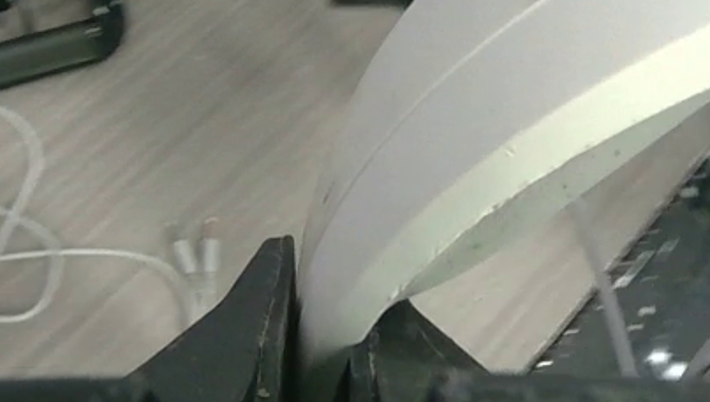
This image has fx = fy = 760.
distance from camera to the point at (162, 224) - 0.47 m
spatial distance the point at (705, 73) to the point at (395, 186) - 0.03 m
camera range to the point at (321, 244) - 0.10 m
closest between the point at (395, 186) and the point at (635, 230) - the point at (395, 186)
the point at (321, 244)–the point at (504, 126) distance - 0.03 m
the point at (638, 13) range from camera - 0.07 m
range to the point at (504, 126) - 0.08 m
